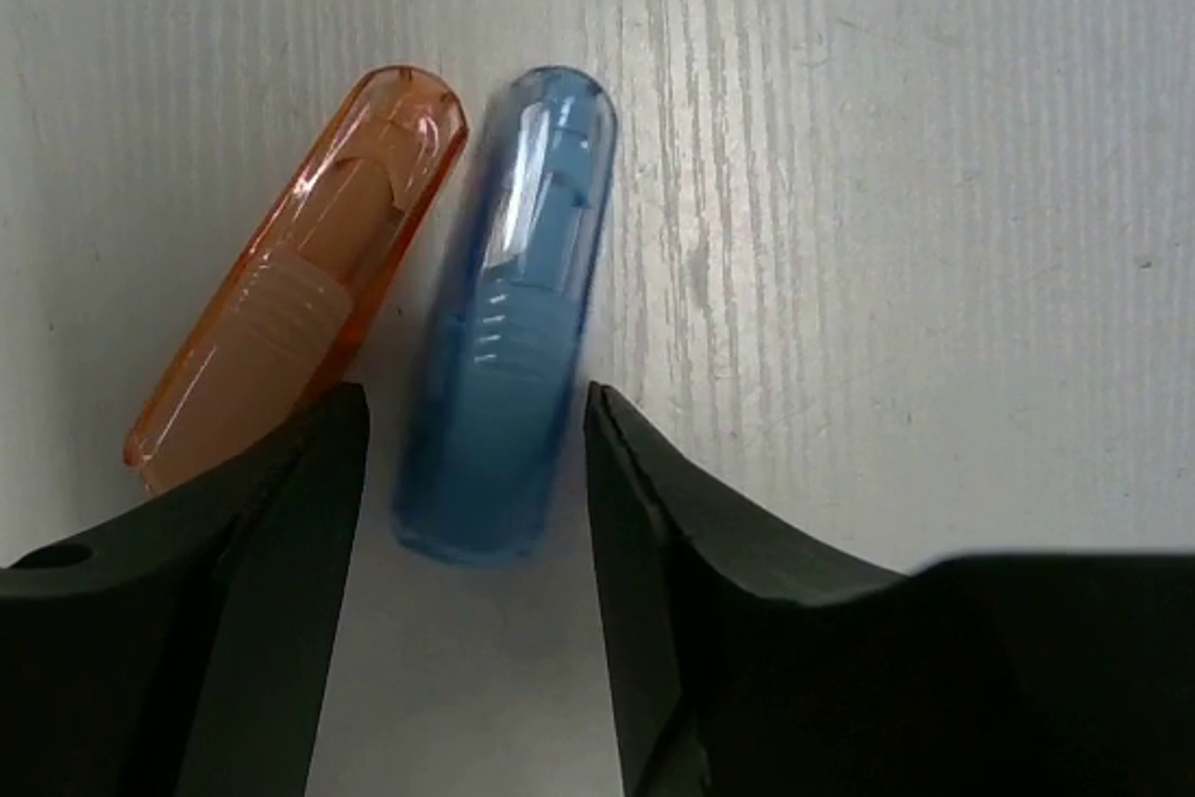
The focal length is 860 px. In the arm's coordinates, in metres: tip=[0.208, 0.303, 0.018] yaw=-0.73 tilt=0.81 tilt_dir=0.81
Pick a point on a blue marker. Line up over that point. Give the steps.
Blue marker: at (477, 475)
Going straight down, the gripper lands at: (474, 403)
Offset right in the picture ≈ 0.001 m
Offset up in the picture ≈ -0.011 m
Picture right, in the arm's axes = (cos(yaw), sin(yaw)) = (cos(-0.73), sin(-0.73)) = (0.745, -0.667)
Picture up, in the arm's axes = (-sin(yaw), cos(yaw)) = (0.667, 0.745)
Move = offset right * picture right + offset up * picture up = 0.001 * (0.745, -0.667) + (-0.011) * (0.667, 0.745) = (-0.007, -0.009) m
Target = tip + move = (0.208, 0.303) + (-0.007, -0.009) = (0.201, 0.294) m
Distance to move = sqrt((-0.007)^2 + (-0.009)^2) = 0.011 m
Lined up to begin with (within 0.02 m)? 0.011 < 0.02, so yes
